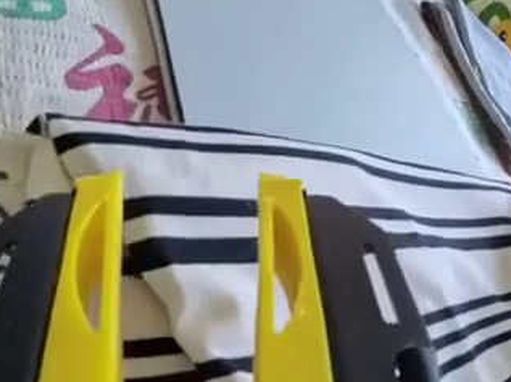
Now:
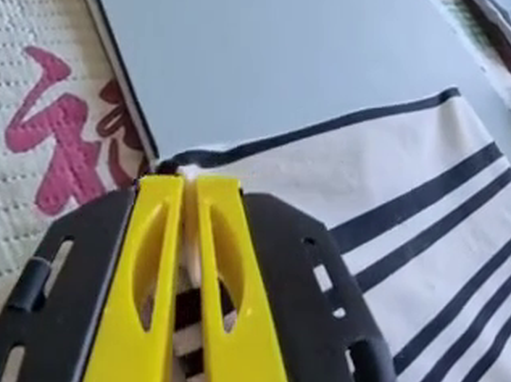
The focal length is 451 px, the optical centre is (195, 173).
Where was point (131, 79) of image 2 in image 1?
[173, 69]
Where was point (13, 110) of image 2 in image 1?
[76, 61]
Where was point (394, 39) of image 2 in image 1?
[397, 108]
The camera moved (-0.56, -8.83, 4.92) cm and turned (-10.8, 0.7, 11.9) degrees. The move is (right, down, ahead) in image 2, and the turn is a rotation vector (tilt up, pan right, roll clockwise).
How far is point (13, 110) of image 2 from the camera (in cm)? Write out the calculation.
Match in image 1: (76, 61)
Lens distortion: too large to triangulate
Depth ≈ 26.9 cm
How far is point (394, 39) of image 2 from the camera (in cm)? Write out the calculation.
Match in image 1: (397, 108)
Lens distortion: too large to triangulate
Depth ≈ 50.0 cm
